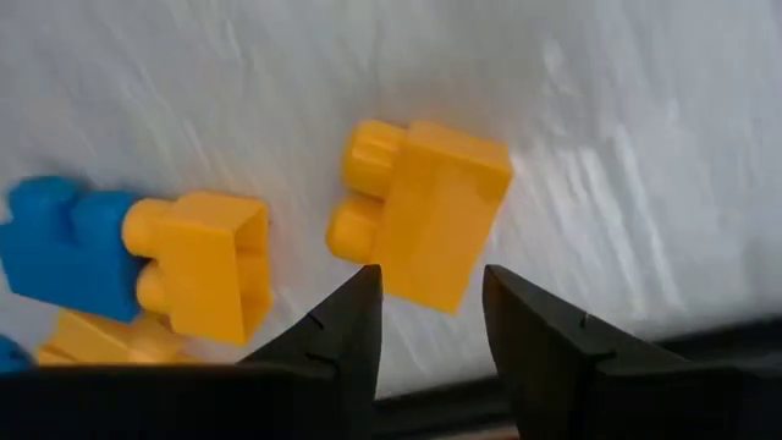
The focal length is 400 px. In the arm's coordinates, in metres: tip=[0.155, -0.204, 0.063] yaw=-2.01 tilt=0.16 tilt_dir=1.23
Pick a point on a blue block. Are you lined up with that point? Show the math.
Blue block: at (71, 268)
Spot straight below the gripper: (436, 226)
Offset right in the picture ≈ -0.170 m
Offset up in the picture ≈ -0.033 m
Picture right, in the arm's axes = (cos(yaw), sin(yaw)) = (cos(-2.01), sin(-2.01)) = (-0.425, -0.905)
Picture up, in the arm's axes = (-sin(yaw), cos(yaw)) = (0.905, -0.425)
Move = offset right × picture right + offset up × picture up = -0.170 × (-0.425, -0.905) + (-0.033) × (0.905, -0.425) = (0.042, 0.168) m
New position = tip + move = (0.155, -0.204) + (0.042, 0.168) = (0.197, -0.036) m
Length of the move = √(0.042² + 0.168²) = 0.173 m
Lined up (within 0.02 m)? 0.173 ≥ 0.02, so no
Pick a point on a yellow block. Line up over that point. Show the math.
Yellow block: at (430, 175)
Spot straight below the gripper: (436, 226)
Offset right in the picture ≈ -0.003 m
Offset up in the picture ≈ 0.020 m
Picture right, in the arm's axes = (cos(yaw), sin(yaw)) = (cos(-2.01), sin(-2.01)) = (-0.425, -0.905)
Picture up, in the arm's axes = (-sin(yaw), cos(yaw)) = (0.905, -0.425)
Move = offset right × picture right + offset up × picture up = -0.003 × (-0.425, -0.905) + 0.020 × (0.905, -0.425) = (0.019, -0.006) m
New position = tip + move = (0.155, -0.204) + (0.019, -0.006) = (0.174, -0.210) m
Length of the move = √(0.019² + (-0.006)²) = 0.01992 m
Lined up before the move (within 0.02 m)? 0.01992 < 0.02, so yes
